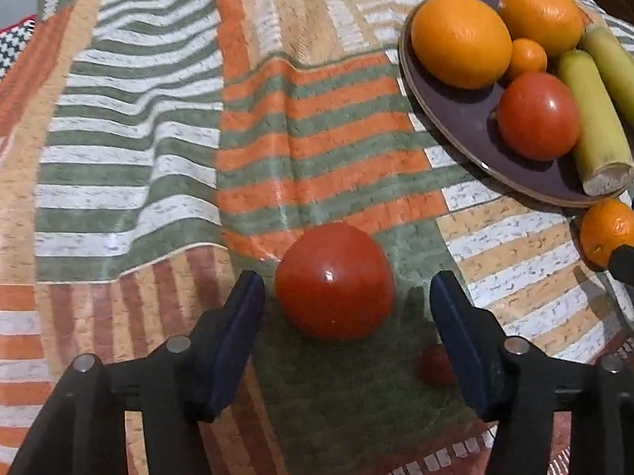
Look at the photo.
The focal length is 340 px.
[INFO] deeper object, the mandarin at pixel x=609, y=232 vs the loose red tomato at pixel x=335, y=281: the mandarin
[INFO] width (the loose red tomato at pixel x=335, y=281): 1.8 inches
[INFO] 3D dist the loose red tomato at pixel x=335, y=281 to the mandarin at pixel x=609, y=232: 5.5 inches
